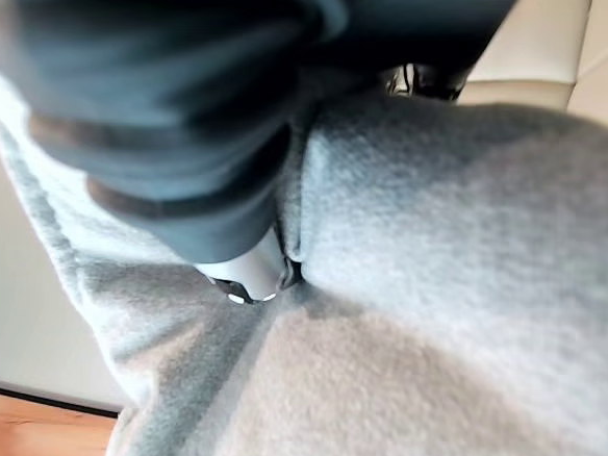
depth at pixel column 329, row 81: 2.8 inches.
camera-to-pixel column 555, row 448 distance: 2.5 inches.
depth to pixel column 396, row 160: 2.7 inches.
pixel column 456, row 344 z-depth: 2.9 inches.
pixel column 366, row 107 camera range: 2.8 inches.
